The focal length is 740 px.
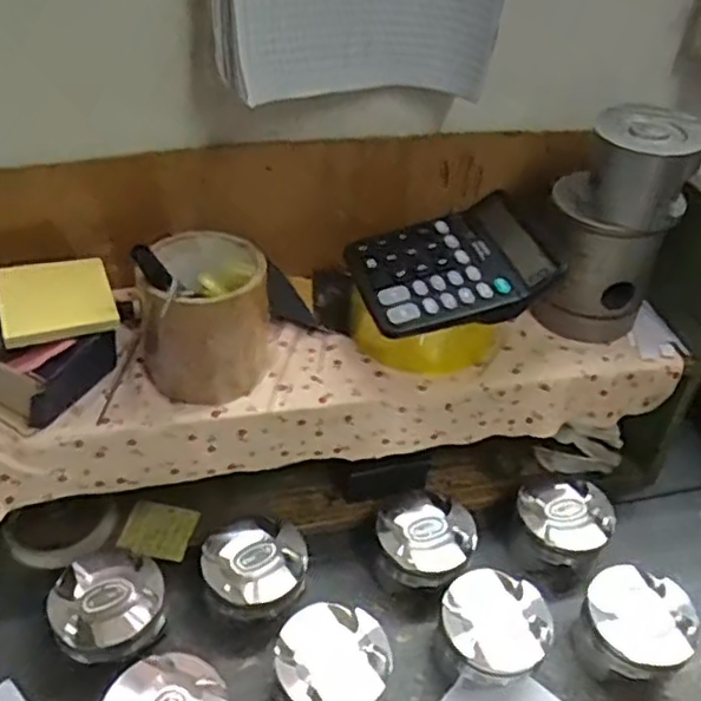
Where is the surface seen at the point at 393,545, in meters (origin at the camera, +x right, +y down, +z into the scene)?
(0.034, 0.156, 0.592)

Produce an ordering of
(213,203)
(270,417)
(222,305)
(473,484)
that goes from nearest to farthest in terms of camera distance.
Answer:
(222,305) < (270,417) < (213,203) < (473,484)

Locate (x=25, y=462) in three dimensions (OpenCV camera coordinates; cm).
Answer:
(-22.2, 7.6, 50.6)

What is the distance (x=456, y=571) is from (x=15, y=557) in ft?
1.144

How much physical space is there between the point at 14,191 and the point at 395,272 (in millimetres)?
287

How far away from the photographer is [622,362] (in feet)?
2.019

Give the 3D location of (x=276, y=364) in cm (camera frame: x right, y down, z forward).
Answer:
(-5.7, 1.1, 57.7)

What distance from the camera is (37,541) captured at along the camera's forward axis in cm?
59.9

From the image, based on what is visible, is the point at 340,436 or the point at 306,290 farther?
the point at 306,290

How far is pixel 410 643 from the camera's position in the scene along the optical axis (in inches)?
22.86

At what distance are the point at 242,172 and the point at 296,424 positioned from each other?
0.672 feet

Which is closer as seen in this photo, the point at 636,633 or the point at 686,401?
the point at 636,633

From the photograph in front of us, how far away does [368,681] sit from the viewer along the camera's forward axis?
0.502 meters

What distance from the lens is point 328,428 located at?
22.22 inches

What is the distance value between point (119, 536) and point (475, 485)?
0.320 meters

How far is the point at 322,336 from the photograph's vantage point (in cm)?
60.4

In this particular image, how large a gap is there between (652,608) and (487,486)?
0.179m

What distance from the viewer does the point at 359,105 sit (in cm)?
56.9

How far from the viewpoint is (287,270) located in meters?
0.658

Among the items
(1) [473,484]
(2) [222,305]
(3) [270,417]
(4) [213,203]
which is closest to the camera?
(2) [222,305]

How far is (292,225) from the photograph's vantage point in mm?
633

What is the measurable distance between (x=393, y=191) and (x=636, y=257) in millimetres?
205

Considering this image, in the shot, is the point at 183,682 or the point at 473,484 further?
the point at 473,484
